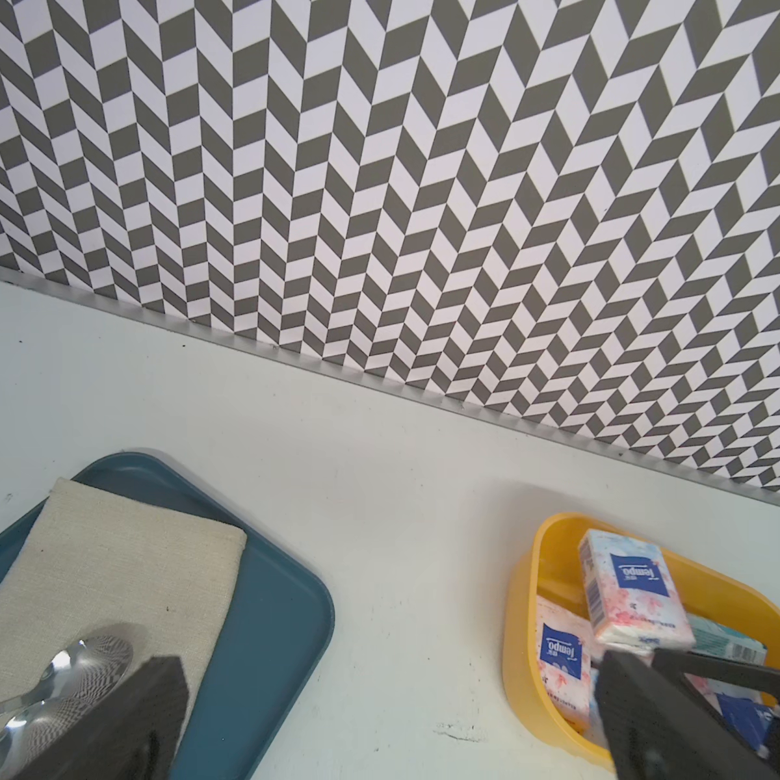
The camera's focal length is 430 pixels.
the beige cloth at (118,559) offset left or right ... Left 17.4 cm
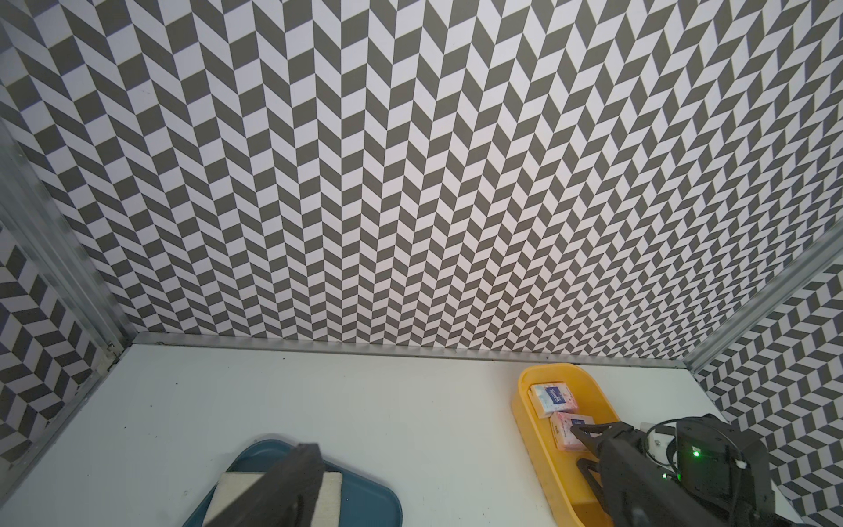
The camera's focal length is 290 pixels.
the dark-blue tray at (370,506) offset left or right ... Left 8.9 cm
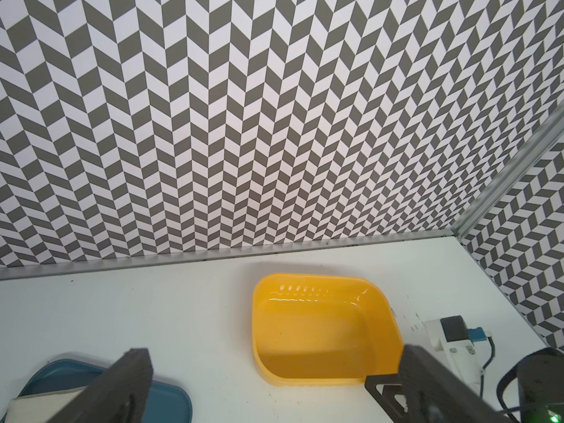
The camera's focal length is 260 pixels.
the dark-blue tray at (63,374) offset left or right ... Left 27.1 cm
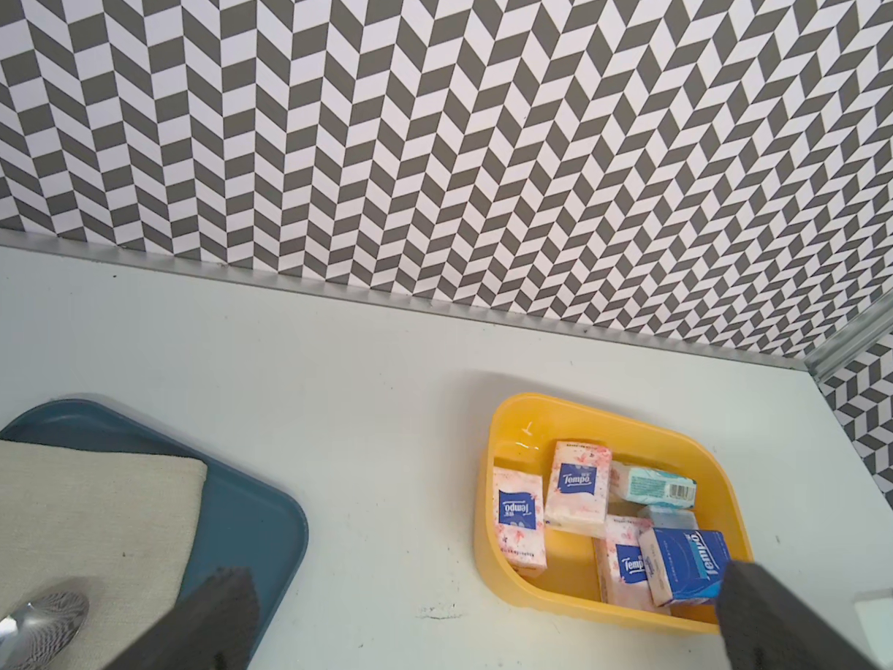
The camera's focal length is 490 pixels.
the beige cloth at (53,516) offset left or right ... Left 26.9 cm
